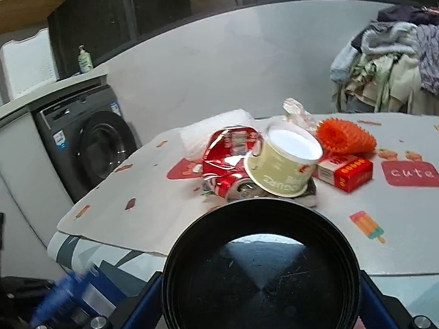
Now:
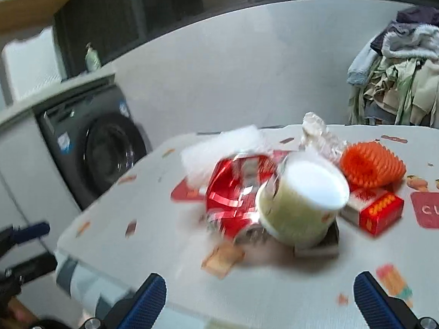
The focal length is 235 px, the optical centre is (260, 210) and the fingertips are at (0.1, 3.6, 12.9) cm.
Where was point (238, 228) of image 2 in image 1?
[230, 184]
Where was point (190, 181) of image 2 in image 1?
[188, 153]
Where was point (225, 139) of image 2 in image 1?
[218, 118]
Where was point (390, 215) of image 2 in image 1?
[361, 175]
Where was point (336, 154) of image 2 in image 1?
[312, 130]
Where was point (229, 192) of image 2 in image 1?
[222, 158]
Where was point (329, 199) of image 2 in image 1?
[305, 155]
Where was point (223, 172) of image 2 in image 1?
[217, 141]
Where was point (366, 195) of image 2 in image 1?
[339, 160]
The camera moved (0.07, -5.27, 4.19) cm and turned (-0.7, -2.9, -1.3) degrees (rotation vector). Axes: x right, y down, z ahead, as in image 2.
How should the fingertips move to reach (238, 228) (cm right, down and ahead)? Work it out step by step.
In image 1: (230, 184)
Lens distortion: small
Corrected for the turn = (230, 184) rotated by (0.7, 2.9, 1.3) degrees = (243, 181)
Shift in y = 181 - 228 = -47 px
Pixels from centre = 181 - 210 = -29 px
Depth = (focal length * move down - pixels from centre * move ahead) / shift = (235 * (-5.27) - (-29) * 4.19) / (-47) = (-1238.45 - (-121.51)) / (-47) = -1116.94 / (-47) = 23.8 cm
Right of the camera = (x - centre x) * depth / focal length = (238 - 260) * 23.8 / 235 = -2.2 cm
Down from the camera = (y - centre y) * depth / focal length = (228 - 210) * 23.8 / 235 = 1.8 cm
Offset = (right, down, depth) - fingertips = (-2.2, 1.8, 23.8) - (0.1, 3.6, 12.9) = (-2.3, -1.8, 10.9) cm
Between the fingers? no
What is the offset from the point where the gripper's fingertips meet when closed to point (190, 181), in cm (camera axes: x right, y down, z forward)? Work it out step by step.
In image 1: (188, 153)
Lens distortion: too large to triangulate
Estimated depth ~ 28.4 cm
Right of the camera ~ -8.7 cm
Down from the camera ~ -3.7 cm
Offset = (right, down, depth) - fingertips = (-8.7, -3.7, 28.4) - (0.1, 3.6, 12.9) = (-8.8, -7.3, 15.5) cm
Between the fingers? no
